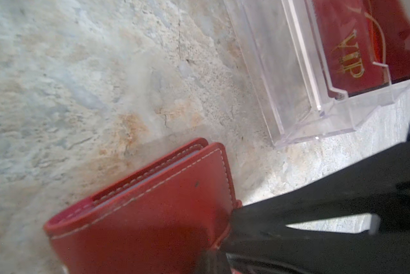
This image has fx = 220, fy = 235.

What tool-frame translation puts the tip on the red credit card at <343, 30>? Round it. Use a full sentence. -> Using the gripper's own axes, the move from the fingertips to the red credit card at <343, 30> is 9 cm right, 8 cm up and 9 cm forward.
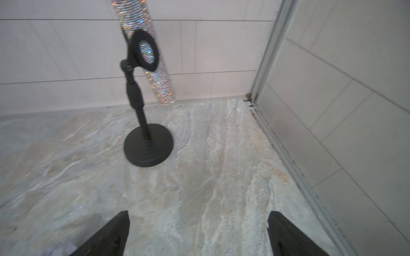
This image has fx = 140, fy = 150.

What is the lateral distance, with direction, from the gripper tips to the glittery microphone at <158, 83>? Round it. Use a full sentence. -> The left/right displacement of the glittery microphone at <158, 83> relative to the tool tip is 7 cm left.
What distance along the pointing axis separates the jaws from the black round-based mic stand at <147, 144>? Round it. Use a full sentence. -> Only counting the approach direction, the black round-based mic stand at <147, 144> is forward of the fingertip plane by 23 cm.
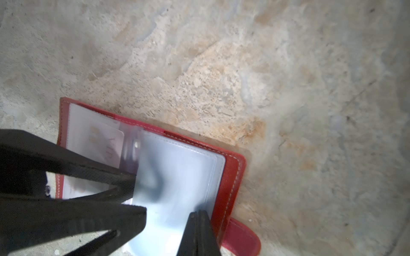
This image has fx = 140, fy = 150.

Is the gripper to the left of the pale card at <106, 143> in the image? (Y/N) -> N
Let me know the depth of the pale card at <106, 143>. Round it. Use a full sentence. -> From the lens, the pale card at <106, 143> is about 12 cm away.
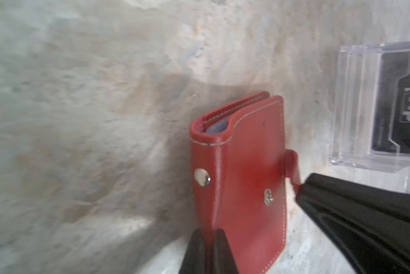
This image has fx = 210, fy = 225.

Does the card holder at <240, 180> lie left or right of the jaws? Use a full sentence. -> The side of the gripper that the card holder at <240, 180> is on is the right.
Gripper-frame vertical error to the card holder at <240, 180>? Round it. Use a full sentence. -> The TCP, moving up or down in the tool frame to center on the card holder at <240, 180>, needs to go 2 cm up.
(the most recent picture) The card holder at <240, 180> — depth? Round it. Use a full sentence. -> The depth of the card holder at <240, 180> is 10 cm.
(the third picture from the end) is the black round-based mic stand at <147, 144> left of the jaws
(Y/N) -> Y
